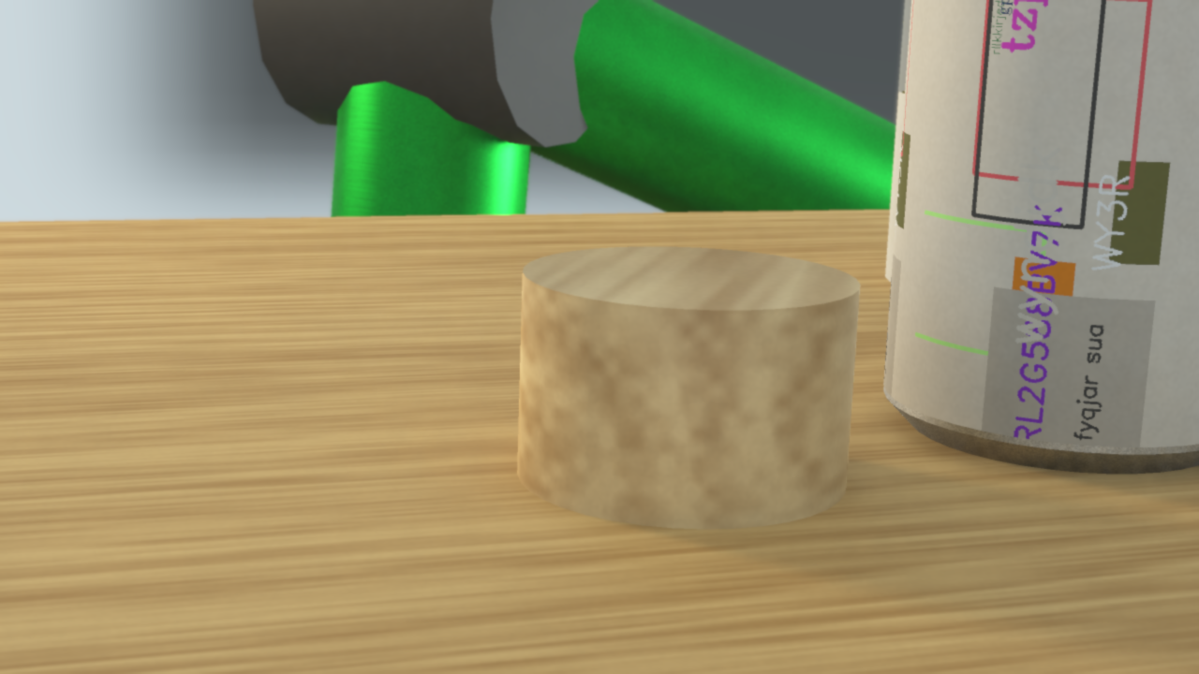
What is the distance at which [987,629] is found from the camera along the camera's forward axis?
7.17 inches

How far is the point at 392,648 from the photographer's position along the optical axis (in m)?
0.172

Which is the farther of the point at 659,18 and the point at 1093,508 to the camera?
the point at 659,18

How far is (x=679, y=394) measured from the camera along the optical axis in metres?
0.206

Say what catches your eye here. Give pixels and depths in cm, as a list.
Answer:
- cylinder (686,385): 20.6 cm

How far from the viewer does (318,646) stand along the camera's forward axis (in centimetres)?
17.2

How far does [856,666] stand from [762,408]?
44 millimetres

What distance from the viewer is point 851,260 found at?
1.303 ft

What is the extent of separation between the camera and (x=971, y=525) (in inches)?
8.47

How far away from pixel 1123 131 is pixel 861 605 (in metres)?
0.077

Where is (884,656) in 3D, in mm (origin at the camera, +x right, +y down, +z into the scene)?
(28, 32, 174)

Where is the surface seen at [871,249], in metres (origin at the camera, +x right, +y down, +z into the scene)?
(0.064, -0.021, 0.413)

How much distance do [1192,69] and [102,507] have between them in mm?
147

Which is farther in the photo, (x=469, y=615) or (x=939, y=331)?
(x=939, y=331)

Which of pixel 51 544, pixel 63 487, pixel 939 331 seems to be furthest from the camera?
pixel 939 331

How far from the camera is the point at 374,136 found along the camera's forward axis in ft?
1.789

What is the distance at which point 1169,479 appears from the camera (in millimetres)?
237
